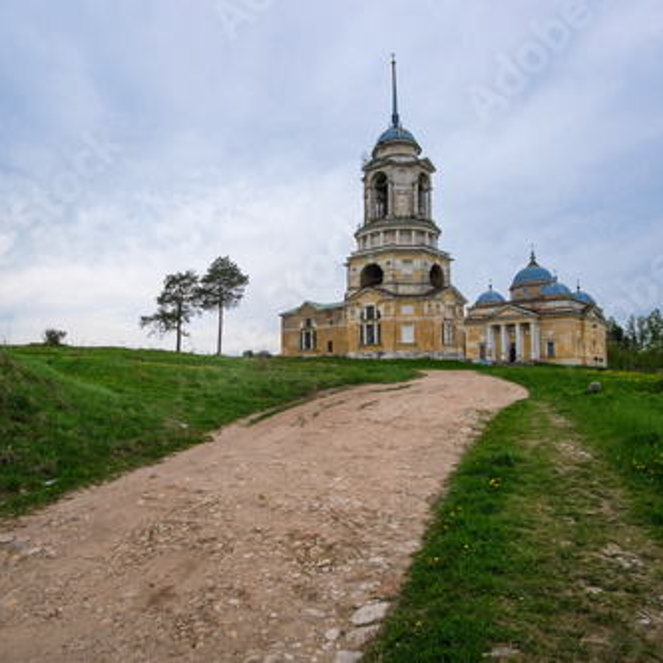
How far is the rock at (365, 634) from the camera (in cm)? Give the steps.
Edge pixels: (350, 646), (380, 623)
Real span ≈ 34.1 cm
Apparent span = √((380 - 350)² + (646 - 623)²) = 38 px
Focal length ≈ 480 px
Depth = focal length × real span / apparent span = 480 × 34.1 / 38 = 430.7 cm
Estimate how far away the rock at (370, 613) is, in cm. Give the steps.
Edge pixels: (350, 618), (388, 609)
Real span ≈ 37.8 cm
Apparent span = √((388 - 350)² + (618 - 609)²) = 39 px
Depth = focal length × real span / apparent span = 480 × 37.8 / 39 = 465.2 cm
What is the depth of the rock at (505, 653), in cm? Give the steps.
Edge pixels: (488, 653), (519, 653)
Real span ≈ 24.1 cm
Apparent span = 519 - 488 = 31 px
Depth = focal length × real span / apparent span = 480 × 24.1 / 31 = 373.2 cm
